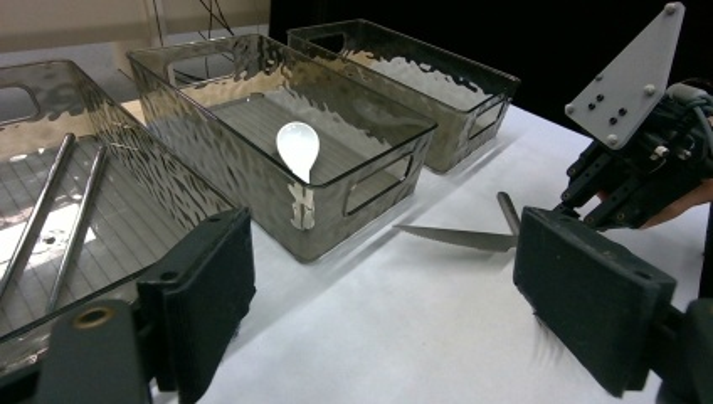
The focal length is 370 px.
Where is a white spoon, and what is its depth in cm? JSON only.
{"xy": [298, 138], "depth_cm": 36.7}
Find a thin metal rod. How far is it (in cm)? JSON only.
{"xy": [36, 223], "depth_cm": 26.3}
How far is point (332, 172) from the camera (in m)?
0.366
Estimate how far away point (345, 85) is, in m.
0.374
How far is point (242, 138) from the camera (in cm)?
25.6
